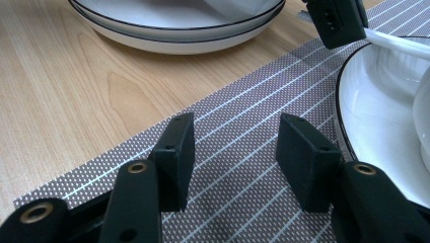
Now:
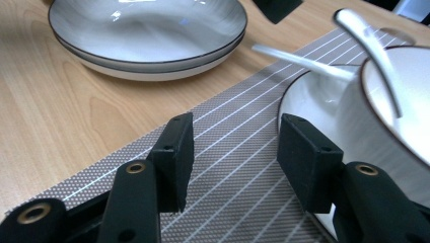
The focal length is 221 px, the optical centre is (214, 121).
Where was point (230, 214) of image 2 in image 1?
[275, 214]
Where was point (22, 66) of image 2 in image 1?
[34, 37]
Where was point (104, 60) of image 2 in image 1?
[125, 25]
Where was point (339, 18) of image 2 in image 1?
out of view
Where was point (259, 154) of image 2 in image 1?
hidden
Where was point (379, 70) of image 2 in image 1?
out of view
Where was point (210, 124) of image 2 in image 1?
[245, 105]
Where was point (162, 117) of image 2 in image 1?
[190, 97]
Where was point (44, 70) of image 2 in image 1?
[57, 42]
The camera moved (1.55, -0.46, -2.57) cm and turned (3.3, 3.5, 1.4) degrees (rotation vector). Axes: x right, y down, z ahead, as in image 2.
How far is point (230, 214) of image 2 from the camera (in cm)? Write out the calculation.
In image 1: (275, 214)
Lens distortion: small
With the camera's turn undone = (275, 214) rotated by (-3.3, -3.5, -1.4) degrees = (264, 226)
Disparity in x = 264 - 230 = 34 px
Pixels from centre = 264 - 214 = 50 px
Depth = (focal length · move right - pixels from centre · move ahead) / disparity = (221 · 1.55 - 50 · (-2.57)) / 34 = (342.55 - (-128.5)) / 34 = 471.05 / 34 = 13.9 cm
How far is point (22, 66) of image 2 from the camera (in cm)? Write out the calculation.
In image 1: (34, 37)
Lens distortion: small
With the camera's turn undone = (34, 37) rotated by (-3.3, -3.5, -1.4) degrees = (12, 52)
Disparity in y = 52 - 66 = -14 px
Pixels from centre = 52 - 121 = -69 px
Depth = (focal length · move down - pixels from centre · move ahead) / disparity = (221 · (-0.46) - (-69) · (-2.57)) / (-14) = (-101.66 - 177.33) / (-14) = -278.99 / (-14) = 19.9 cm
